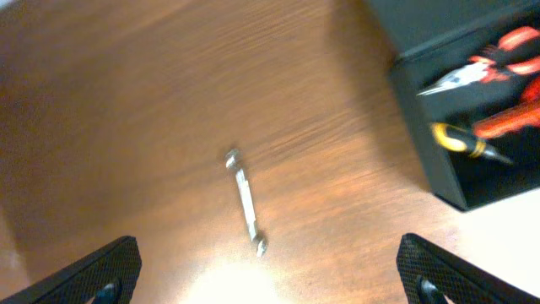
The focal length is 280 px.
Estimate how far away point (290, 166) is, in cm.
41.2
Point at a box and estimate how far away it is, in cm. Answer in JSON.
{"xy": [440, 30], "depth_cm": 28.4}
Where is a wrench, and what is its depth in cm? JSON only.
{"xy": [233, 160], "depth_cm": 42.5}
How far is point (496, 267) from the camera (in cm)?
37.5
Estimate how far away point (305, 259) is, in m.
0.422
